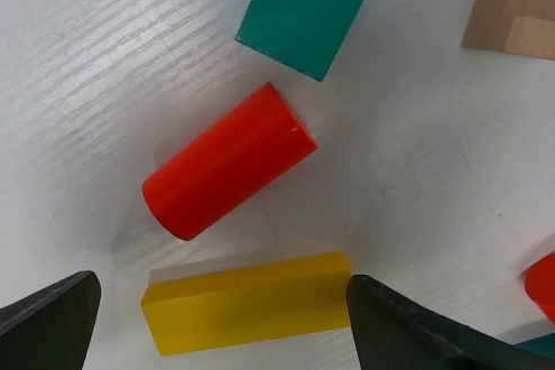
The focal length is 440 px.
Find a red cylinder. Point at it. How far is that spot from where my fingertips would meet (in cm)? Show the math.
Where the fingertips would meet: at (222, 282), depth ≈ 14.9 cm
Red cylinder: at (259, 140), depth ≈ 11.9 cm
Ahead = object depth - fingertip depth = 11.9 - 14.9 = -3.0 cm
Right of the fingertips ≈ 1.1 cm
Down from the fingertips ≈ -4.2 cm
Straight-line distance = sqrt(ahead^2 + right^2 + down^2) = sqrt((-3.0)^2 + 1.1^2 + (-4.2)^2) = 5.3 cm
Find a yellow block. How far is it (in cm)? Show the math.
Pixel: (294, 297)
Edge pixels: (148, 321), (346, 288)
Size in the image = sqrt((346 - 148)^2 + (321 - 288)^2) = 201 px
Actual size ≈ 7.1 cm
Distance from the camera = focal length * actual size / size in the image = 440 * 7.1 / 201 = 15.5 cm
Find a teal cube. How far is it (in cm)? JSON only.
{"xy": [306, 1], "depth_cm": 10.3}
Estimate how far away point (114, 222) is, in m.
0.156
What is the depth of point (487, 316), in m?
0.169
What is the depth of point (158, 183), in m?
0.130
